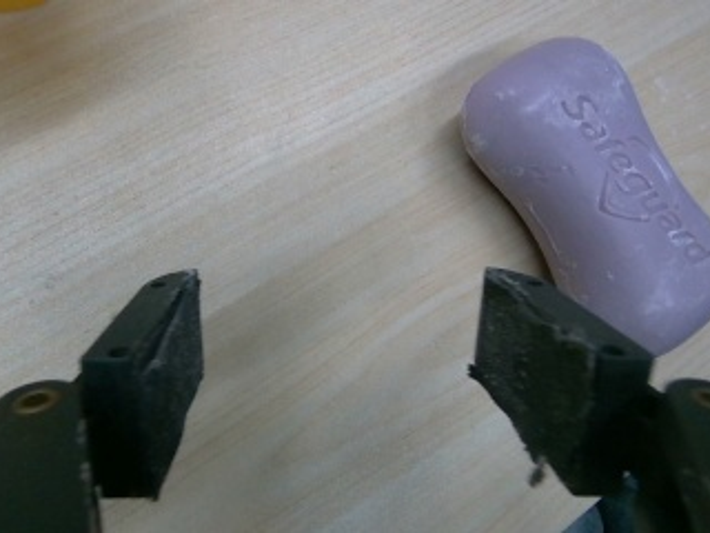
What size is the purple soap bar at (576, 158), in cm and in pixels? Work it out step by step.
Actual size ≈ 8.9 cm
Edges: (510, 58), (692, 331)
Size in pixels = sqrt((692 - 510)^2 + (331 - 58)^2) = 328 px
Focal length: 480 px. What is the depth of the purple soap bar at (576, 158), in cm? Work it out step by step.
Distance from the camera = focal length * actual size / size in pixels = 480 * 8.9 / 328 = 13.0 cm
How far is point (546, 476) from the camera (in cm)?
14.8
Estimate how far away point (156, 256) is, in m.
0.133
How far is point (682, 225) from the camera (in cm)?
12.8
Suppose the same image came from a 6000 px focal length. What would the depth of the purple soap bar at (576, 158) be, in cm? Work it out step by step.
Distance from the camera = focal length * actual size / size in pixels = 6000 * 8.9 / 328 = 162.8 cm
